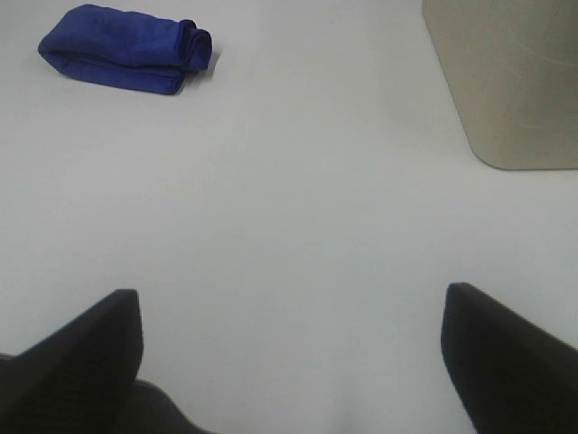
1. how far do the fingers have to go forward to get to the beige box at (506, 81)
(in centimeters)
28.1 cm along the approach axis.
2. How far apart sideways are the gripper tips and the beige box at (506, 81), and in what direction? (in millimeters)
184 mm to the right, more or less.
